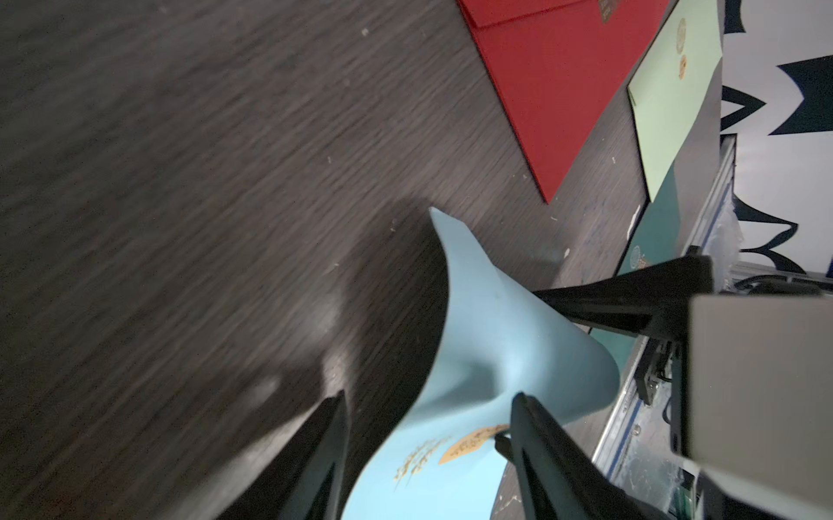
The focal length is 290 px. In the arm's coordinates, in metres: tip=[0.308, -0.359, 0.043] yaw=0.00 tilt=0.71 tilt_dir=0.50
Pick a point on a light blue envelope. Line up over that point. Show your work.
Light blue envelope: at (513, 347)
Going straight down, the gripper lands at: (383, 379)
Gap right in the picture ~ 0.025 m
Gap up in the picture ~ 0.021 m
Picture right, in the arm's axes = (cos(yaw), sin(yaw)) = (cos(0.00), sin(0.00)) = (1.000, 0.000)
Picture up, in the arm's axes = (-sin(yaw), cos(yaw)) = (0.000, 1.000)
Move = gap right * picture right + gap up * picture up = 0.025 * (1.000, 0.000) + 0.021 * (0.000, 1.000) = (0.025, 0.021) m
Target = tip + move = (0.308, -0.359) + (0.025, 0.021) = (0.333, -0.338) m
Distance to move = sqrt(0.025**2 + 0.021**2) = 0.033 m
Lined up before the move (within 0.02 m)? 0.033 >= 0.02, so no
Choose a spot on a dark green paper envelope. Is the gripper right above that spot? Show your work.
Dark green paper envelope: at (652, 248)
Going straight down, the gripper lands at: (383, 379)
Gap right in the picture ~ 0.303 m
Gap up in the picture ~ 0.025 m
Picture right, in the arm's axes = (cos(yaw), sin(yaw)) = (cos(0.00), sin(0.00)) = (1.000, 0.000)
Picture up, in the arm's axes = (-sin(yaw), cos(yaw)) = (0.000, 1.000)
Move = gap right * picture right + gap up * picture up = 0.303 * (1.000, 0.000) + 0.025 * (0.000, 1.000) = (0.303, 0.025) m
Target = tip + move = (0.308, -0.359) + (0.303, 0.025) = (0.611, -0.334) m
Distance to move = sqrt(0.303**2 + 0.025**2) = 0.304 m
Lined up (within 0.02 m)? 0.304 >= 0.02, so no
